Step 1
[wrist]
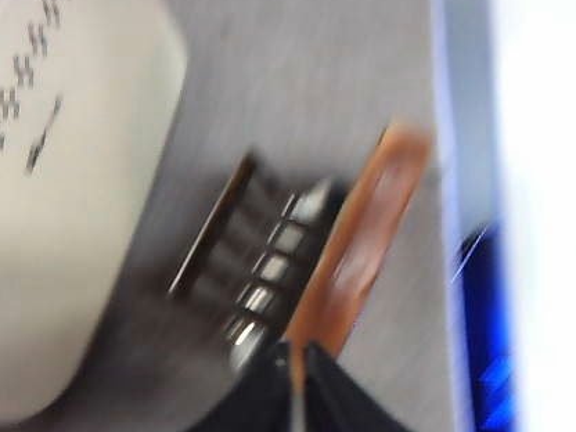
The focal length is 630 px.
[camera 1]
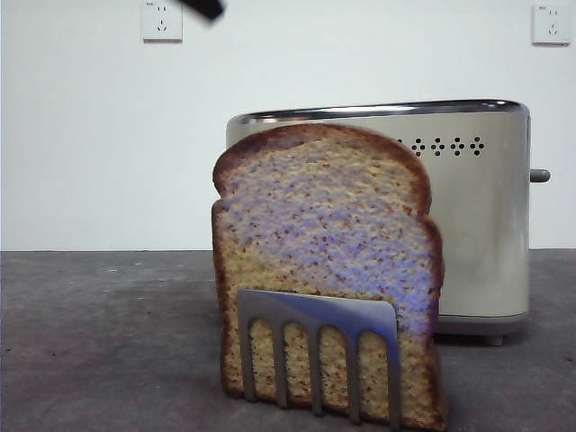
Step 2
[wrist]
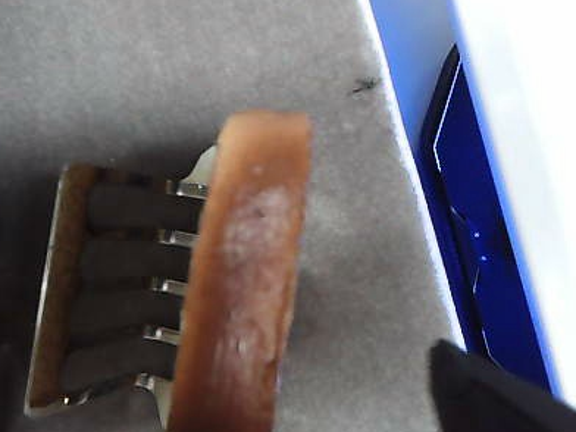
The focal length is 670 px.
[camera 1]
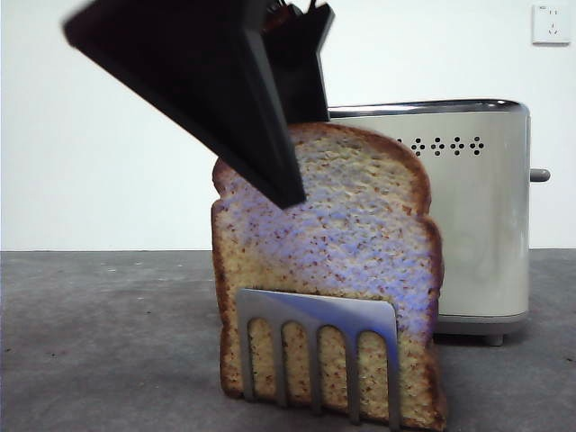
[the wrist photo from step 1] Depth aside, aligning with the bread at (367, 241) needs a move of 0.8 in to the right and 0.1 in up.
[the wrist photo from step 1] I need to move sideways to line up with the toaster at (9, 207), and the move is 4.2 in to the left.
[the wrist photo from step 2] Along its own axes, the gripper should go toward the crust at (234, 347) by 0.0 in to the right and 0.7 in up.
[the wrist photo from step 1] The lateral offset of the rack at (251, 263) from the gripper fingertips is 1.0 in to the left.
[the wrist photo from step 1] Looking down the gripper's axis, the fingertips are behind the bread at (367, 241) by 2.7 in.
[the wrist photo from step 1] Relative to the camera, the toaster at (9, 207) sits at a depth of 9.2 in.
